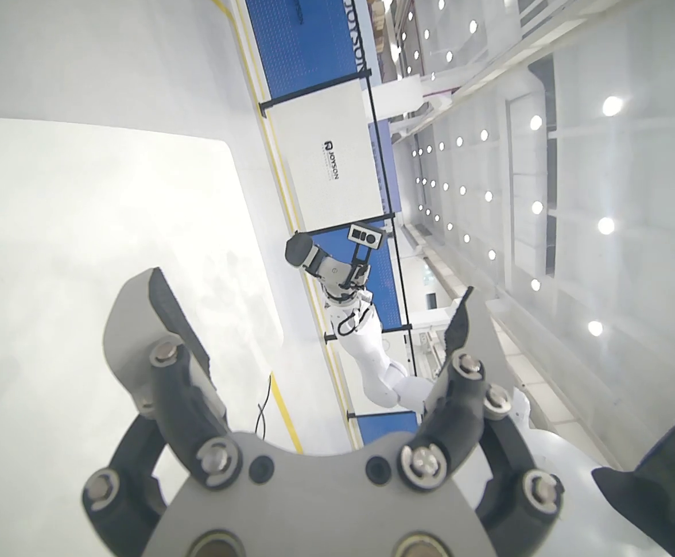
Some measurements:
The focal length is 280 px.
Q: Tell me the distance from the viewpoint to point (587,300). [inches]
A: 165.6
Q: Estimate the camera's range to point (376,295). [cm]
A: 339.0
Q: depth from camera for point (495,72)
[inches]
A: 177.6
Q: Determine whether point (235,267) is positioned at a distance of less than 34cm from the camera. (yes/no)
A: No
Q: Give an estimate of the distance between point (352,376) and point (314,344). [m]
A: 1.133
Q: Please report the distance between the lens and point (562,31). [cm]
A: 343.2
